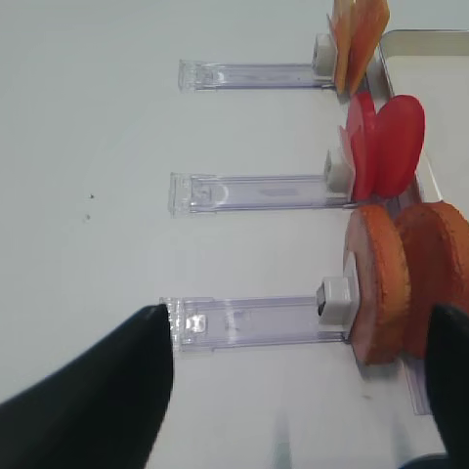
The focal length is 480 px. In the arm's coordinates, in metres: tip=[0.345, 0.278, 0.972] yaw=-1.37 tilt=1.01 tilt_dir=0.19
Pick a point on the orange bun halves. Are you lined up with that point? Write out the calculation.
Orange bun halves: at (404, 279)
Spot straight below the gripper: (289, 465)
Gap right in the image ≈ 0.058 m
Gap up in the image ≈ 0.071 m
Image right, in the arm's axes = (cos(yaw), sin(yaw)) = (cos(-1.37), sin(-1.37)) = (0.199, -0.980)
Image up, in the arm's axes = (-sin(yaw), cos(yaw)) = (0.980, 0.199)
Move = gap right × image right + gap up × image up = 0.058 × (0.199, -0.980) + 0.071 × (0.980, 0.199) = (0.081, -0.043) m
New position = tip + move = (0.345, 0.278) + (0.081, -0.043) = (0.426, 0.235) m
Length of the move = √(0.081² + (-0.043)²) = 0.092 m
Lined up (within 0.02 m)? 0.092 ≥ 0.02, so no
